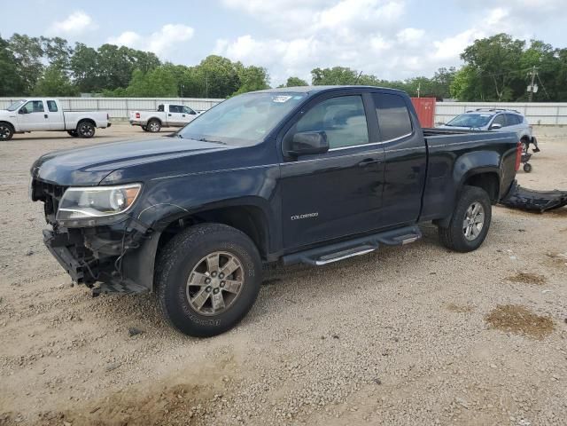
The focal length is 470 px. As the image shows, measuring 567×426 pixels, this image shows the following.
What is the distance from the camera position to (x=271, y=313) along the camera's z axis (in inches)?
159

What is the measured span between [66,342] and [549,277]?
15.3ft

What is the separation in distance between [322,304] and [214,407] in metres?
1.65

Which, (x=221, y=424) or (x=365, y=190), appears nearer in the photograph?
(x=221, y=424)

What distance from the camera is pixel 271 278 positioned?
4.84 meters

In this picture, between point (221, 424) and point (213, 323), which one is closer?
point (221, 424)

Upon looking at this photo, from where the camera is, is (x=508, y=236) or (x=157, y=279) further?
(x=508, y=236)

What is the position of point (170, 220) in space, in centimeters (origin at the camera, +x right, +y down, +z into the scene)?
(-79, 5, 329)

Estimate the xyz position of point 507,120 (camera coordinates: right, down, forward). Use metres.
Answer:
(7.40, -3.06, 15.45)

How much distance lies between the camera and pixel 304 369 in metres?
3.21

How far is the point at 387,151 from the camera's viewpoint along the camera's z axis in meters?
4.57

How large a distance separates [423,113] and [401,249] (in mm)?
21485

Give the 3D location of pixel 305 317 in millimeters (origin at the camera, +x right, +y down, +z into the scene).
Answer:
(185, 887, 3982)

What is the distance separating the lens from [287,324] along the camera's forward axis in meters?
3.85

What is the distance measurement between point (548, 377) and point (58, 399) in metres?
3.17

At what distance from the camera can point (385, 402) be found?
287 centimetres

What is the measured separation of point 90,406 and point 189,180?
1.57 metres

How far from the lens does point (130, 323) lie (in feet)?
12.6

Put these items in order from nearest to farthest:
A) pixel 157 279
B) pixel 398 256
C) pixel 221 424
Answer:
pixel 221 424, pixel 157 279, pixel 398 256

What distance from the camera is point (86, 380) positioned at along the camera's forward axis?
308 cm

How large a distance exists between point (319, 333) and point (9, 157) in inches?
534

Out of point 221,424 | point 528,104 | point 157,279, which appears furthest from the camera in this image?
point 528,104

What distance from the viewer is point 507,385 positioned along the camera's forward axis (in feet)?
9.96
